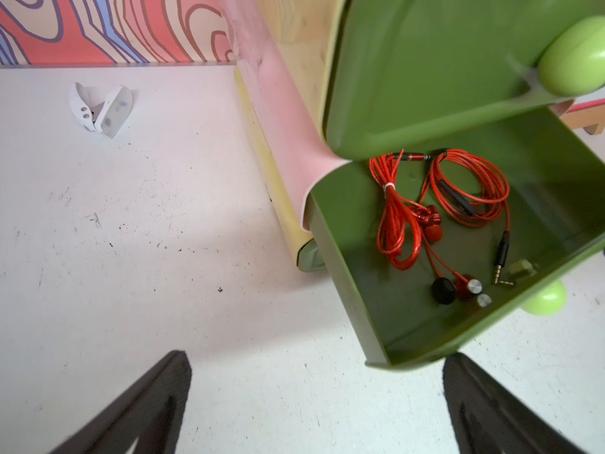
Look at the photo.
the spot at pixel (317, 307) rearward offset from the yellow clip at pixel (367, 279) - Not in frame.
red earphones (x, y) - (393, 235)
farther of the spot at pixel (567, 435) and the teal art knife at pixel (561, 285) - Not in frame.
